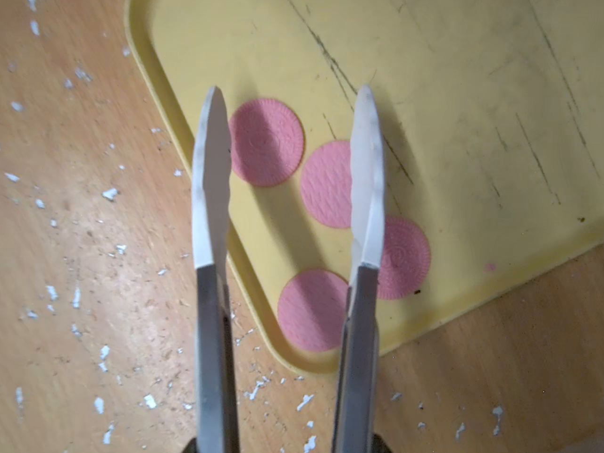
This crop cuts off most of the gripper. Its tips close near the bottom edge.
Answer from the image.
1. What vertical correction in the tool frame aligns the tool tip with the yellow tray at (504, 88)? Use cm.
up 9.4
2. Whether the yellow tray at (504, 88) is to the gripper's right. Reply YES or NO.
YES
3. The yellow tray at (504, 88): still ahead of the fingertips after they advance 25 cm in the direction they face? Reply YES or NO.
NO
